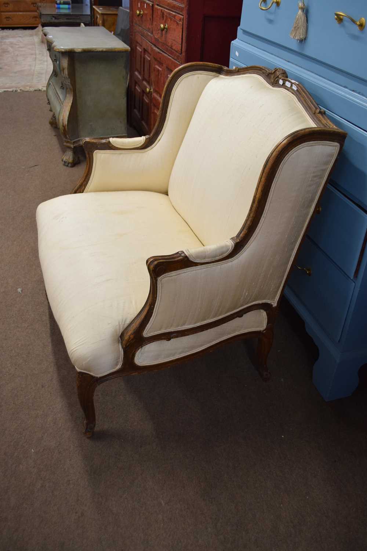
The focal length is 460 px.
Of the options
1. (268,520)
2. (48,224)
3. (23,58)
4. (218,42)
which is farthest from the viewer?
(23,58)

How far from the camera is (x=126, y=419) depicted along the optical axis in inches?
58.9

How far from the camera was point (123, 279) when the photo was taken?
132cm

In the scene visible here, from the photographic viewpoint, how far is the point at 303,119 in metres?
1.24

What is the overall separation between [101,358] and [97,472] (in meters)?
0.38

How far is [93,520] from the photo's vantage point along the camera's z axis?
1.23 metres

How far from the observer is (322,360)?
158 centimetres

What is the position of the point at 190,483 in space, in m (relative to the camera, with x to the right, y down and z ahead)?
(0.02, 0.60, 1.33)

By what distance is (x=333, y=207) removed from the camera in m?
1.43

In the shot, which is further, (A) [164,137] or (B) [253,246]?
(A) [164,137]

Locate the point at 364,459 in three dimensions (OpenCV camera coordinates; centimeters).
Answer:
(57, 57, 142)

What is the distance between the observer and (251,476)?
1.35 meters

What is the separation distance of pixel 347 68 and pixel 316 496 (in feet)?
3.94

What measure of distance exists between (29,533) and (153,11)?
281 centimetres

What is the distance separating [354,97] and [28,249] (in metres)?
1.66

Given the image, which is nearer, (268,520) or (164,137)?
(268,520)

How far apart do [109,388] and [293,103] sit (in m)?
1.10

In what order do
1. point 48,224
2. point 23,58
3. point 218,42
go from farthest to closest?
point 23,58 > point 218,42 > point 48,224

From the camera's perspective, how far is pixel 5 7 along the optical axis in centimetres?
720

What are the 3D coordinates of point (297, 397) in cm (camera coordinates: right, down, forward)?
(40, 43, 161)

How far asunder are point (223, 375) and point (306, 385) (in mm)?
305

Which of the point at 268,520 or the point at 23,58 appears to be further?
the point at 23,58

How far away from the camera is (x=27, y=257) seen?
222 centimetres
